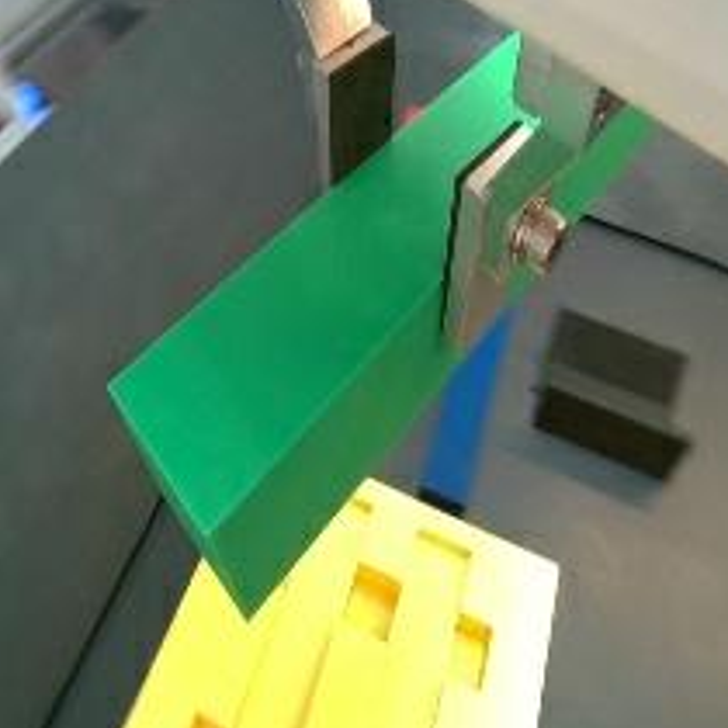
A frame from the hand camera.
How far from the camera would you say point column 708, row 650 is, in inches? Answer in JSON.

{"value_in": 15.5}

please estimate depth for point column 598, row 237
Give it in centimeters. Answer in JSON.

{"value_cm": 60.1}

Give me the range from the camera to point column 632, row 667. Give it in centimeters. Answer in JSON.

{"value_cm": 38.9}

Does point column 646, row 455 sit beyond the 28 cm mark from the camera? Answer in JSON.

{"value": true}

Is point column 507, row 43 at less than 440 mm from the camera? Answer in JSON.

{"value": true}

